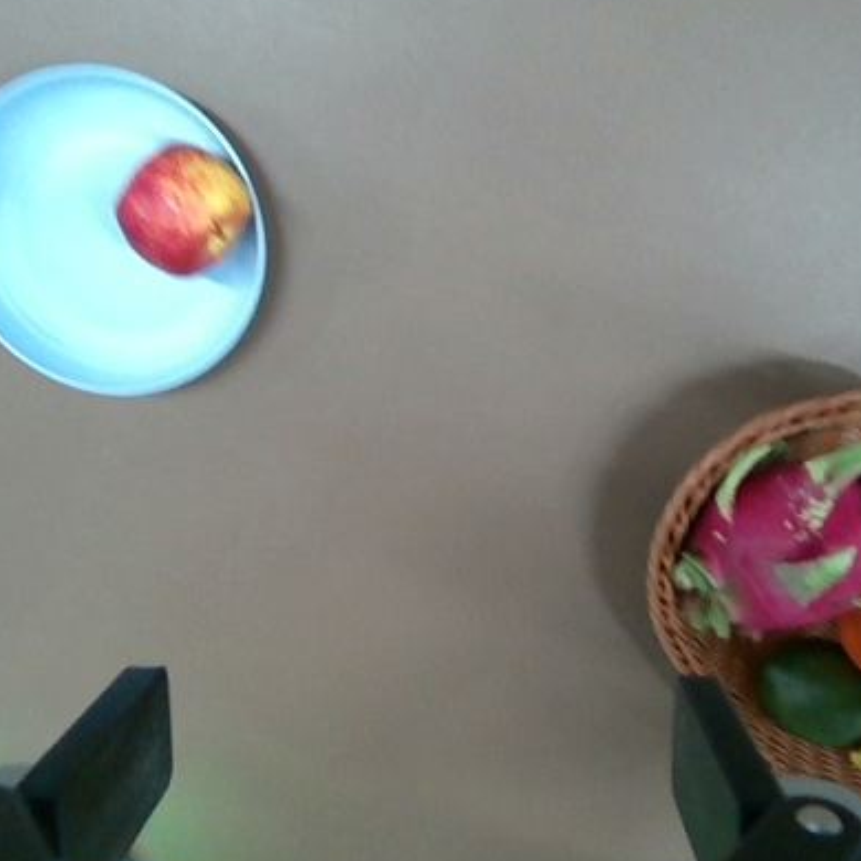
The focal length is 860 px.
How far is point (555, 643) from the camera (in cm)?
62.6
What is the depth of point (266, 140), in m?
0.528
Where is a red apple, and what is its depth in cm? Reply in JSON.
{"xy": [186, 208], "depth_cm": 46.7}
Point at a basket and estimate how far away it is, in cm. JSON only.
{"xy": [667, 559], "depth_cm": 51.7}
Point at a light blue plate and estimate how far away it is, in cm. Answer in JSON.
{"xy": [40, 292], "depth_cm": 55.0}
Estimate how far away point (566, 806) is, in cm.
66.7
